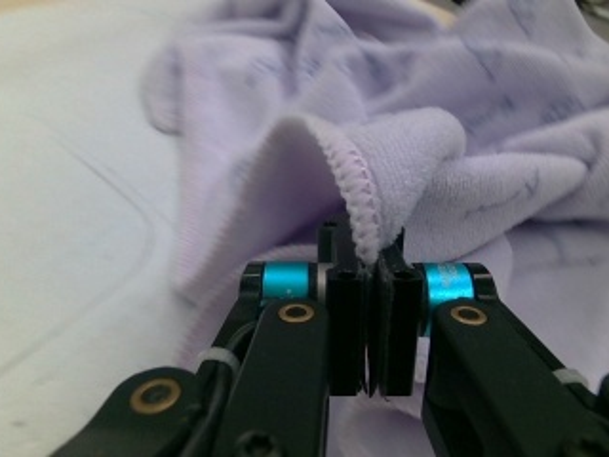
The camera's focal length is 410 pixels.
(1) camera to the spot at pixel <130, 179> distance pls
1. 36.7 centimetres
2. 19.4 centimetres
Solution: 2
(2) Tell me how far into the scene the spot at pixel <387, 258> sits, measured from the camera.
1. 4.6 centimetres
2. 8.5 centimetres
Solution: 2
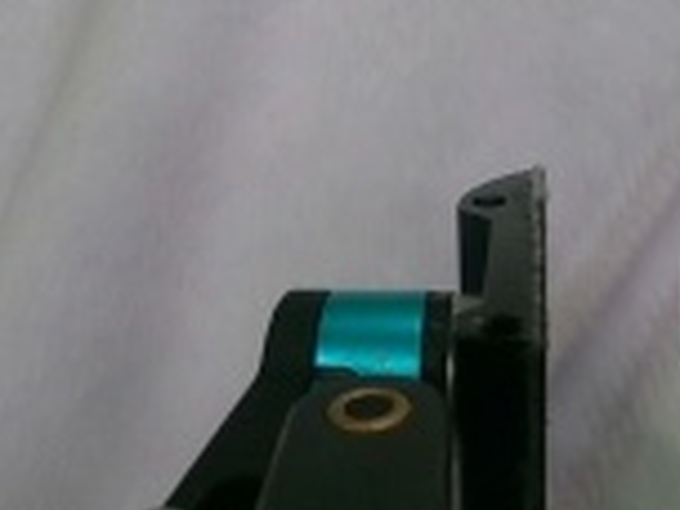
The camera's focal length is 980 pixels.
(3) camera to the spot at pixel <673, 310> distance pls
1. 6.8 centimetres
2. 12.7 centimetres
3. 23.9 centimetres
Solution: 2
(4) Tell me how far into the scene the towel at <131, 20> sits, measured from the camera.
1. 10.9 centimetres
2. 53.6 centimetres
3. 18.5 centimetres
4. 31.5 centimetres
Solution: 3
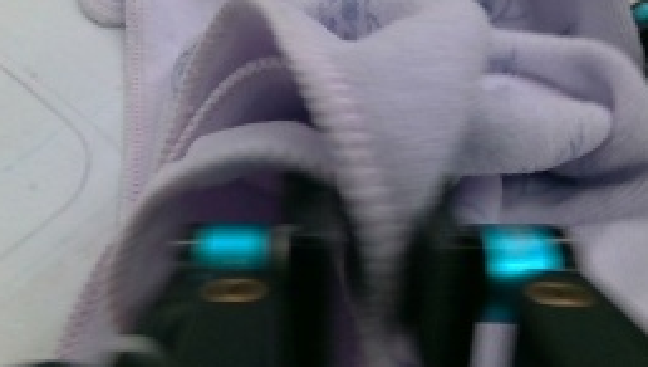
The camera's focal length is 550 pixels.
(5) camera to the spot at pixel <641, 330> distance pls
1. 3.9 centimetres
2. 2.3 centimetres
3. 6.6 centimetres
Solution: 3
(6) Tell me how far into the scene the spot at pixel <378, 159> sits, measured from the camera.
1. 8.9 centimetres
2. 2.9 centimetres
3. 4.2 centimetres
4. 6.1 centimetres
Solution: 1
